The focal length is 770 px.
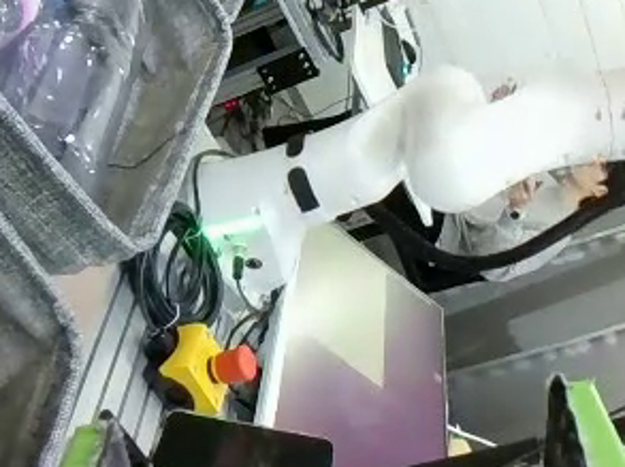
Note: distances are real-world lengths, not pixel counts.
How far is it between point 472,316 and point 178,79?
3073 millimetres

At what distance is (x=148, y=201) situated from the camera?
1.465 ft

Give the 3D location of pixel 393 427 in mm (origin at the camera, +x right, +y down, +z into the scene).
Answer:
(115, 275, 1068)

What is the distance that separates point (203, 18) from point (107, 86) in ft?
0.31

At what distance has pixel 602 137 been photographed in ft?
2.71

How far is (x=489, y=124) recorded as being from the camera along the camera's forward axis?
0.84 meters

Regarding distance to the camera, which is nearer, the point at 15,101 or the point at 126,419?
the point at 15,101

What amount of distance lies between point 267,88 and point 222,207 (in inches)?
43.80

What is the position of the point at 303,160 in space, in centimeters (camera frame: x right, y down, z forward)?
(-1.0, -8.8, 93.7)

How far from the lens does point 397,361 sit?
1.18m

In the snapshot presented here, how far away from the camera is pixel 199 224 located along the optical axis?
0.93 metres

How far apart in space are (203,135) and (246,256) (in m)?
0.21

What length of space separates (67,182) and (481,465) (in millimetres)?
457

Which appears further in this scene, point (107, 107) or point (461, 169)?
point (461, 169)

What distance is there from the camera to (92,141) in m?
0.53

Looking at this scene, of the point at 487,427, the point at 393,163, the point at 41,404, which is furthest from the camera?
the point at 487,427

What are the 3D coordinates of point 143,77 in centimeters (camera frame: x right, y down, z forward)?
(-13.8, -12.7, 61.4)

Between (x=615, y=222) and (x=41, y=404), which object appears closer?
(x=41, y=404)

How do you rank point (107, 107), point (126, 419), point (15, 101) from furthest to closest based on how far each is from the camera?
1. point (126, 419)
2. point (107, 107)
3. point (15, 101)

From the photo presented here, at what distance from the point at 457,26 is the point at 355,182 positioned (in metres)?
2.72

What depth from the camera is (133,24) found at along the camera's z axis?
0.60m

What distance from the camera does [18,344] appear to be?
14.89 inches

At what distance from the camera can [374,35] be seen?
232.7 cm
